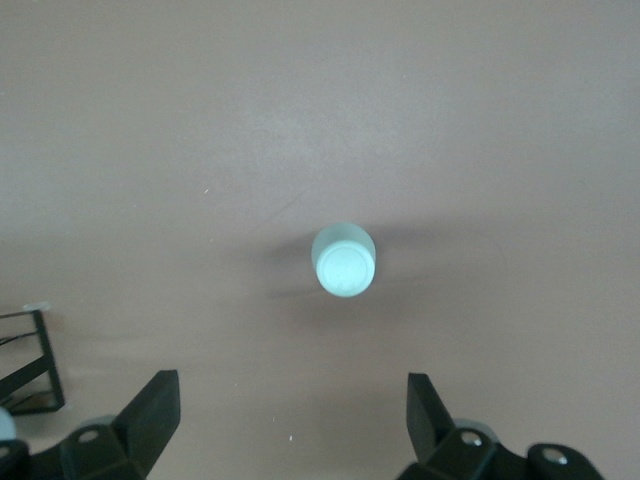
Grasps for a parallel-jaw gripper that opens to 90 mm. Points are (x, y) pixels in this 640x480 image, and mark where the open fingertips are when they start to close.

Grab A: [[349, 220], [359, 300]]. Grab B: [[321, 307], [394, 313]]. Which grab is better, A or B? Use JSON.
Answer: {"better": "A", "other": "misses"}

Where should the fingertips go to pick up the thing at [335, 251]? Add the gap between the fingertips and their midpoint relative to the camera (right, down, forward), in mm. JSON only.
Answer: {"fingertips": [[306, 262], [382, 254]], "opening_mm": 79, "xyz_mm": [23, 18, 405]}

